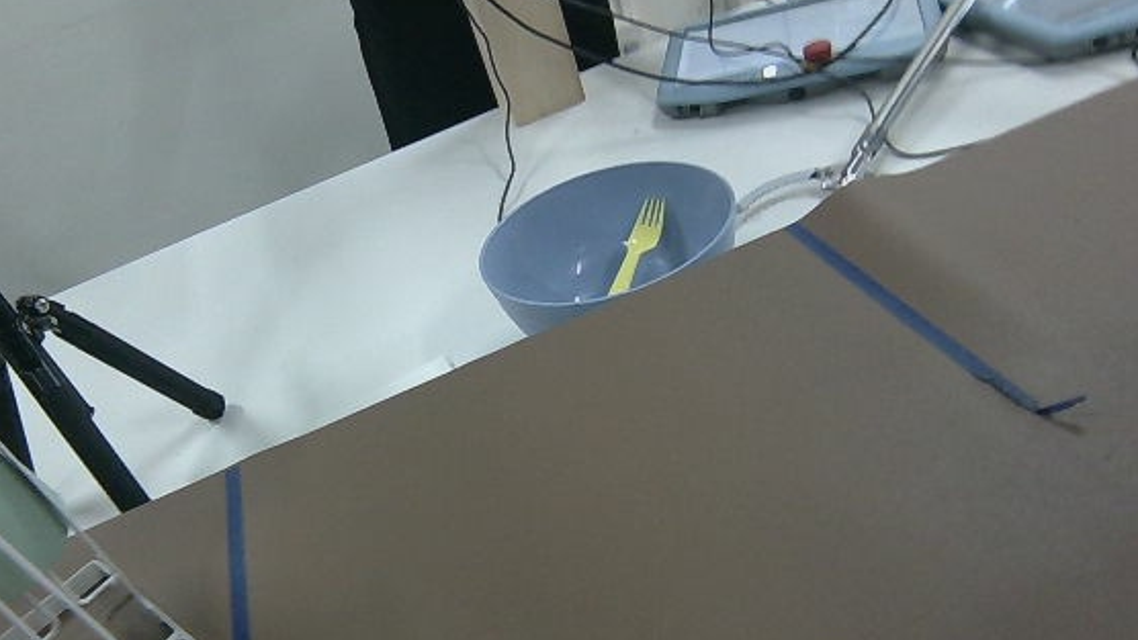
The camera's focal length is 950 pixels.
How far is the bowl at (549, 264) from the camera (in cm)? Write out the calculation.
Actual span ≈ 19.4 cm
Opposite edges: (488, 284), (727, 183)
Span in the image = √((727 - 488)² + (284 - 183)²) = 259 px
Depth = focal length × actual span / span in the image = 950 × 19.4 / 259 = 71.2 cm
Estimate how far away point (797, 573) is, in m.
0.417
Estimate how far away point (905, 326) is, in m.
0.516
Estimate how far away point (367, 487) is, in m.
0.554
